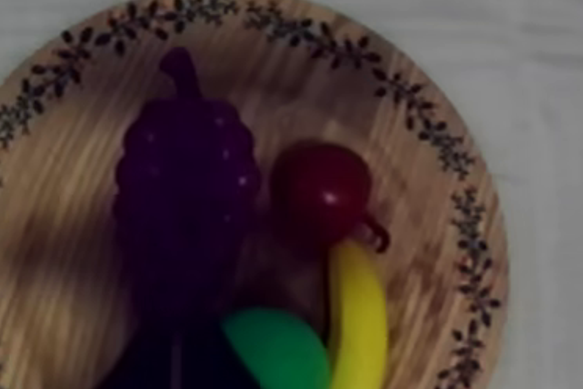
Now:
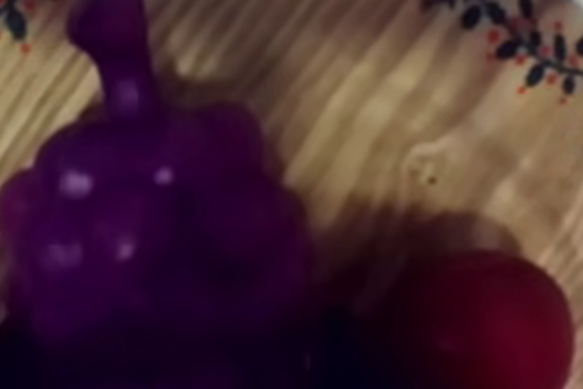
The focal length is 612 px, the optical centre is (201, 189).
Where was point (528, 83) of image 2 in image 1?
[333, 67]
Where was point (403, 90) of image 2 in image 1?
[265, 82]
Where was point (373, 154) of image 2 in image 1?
[256, 115]
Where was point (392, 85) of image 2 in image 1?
[259, 81]
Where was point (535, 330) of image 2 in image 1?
[342, 170]
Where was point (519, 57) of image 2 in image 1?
[325, 55]
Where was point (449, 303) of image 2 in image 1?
[297, 166]
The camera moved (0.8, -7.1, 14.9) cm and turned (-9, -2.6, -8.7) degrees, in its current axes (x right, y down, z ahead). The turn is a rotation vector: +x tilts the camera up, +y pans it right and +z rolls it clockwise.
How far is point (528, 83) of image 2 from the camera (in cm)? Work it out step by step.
In image 1: (333, 67)
Lens distortion: too large to triangulate
Estimated depth ~ 14.6 cm
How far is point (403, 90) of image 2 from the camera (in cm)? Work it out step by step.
In image 1: (265, 82)
Lens distortion: too large to triangulate
Estimated depth ~ 14.7 cm
